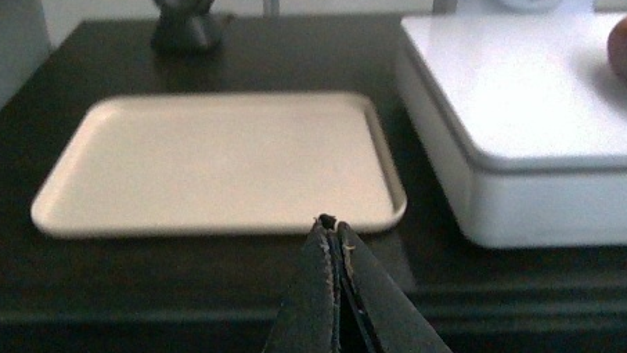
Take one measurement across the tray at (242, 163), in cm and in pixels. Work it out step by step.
True size ≈ 30.3 cm
Endpoints: (55, 167), (391, 161)
Apparent size = √((391 - 55)² + (167 - 161)²) = 336 px
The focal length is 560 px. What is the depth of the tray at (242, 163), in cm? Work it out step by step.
Depth = focal length · true size / apparent size = 560 · 30.3 / 336 = 50.5 cm
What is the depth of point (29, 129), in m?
0.590
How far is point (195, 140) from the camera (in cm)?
55.8
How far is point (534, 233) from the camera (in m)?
0.380
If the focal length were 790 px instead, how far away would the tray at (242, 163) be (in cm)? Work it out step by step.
Depth = focal length · true size / apparent size = 790 · 30.3 / 336 = 71.2 cm
